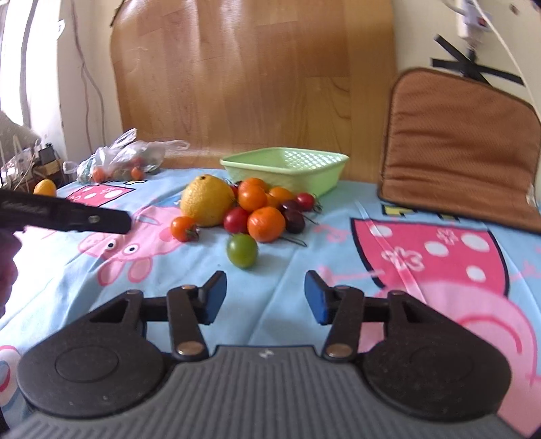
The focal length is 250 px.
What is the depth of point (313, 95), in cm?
44.4
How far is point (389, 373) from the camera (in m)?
0.04
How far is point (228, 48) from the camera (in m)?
0.45
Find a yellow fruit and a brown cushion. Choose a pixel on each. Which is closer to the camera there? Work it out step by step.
Yellow fruit: at (207, 199), depth ≈ 27.7 cm
Brown cushion: at (463, 142), depth ≈ 34.6 cm
Compare the depths: 27.7 < 34.6
Answer: yellow fruit
